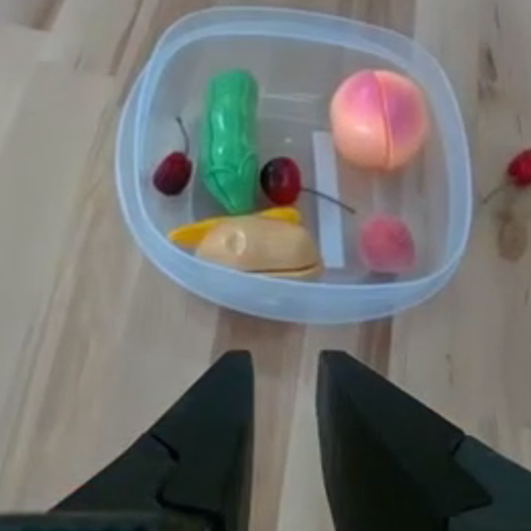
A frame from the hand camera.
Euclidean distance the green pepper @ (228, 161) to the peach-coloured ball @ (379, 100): 8.5 cm
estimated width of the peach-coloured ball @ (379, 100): 5.2 cm
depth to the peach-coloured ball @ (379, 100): 33.8 cm
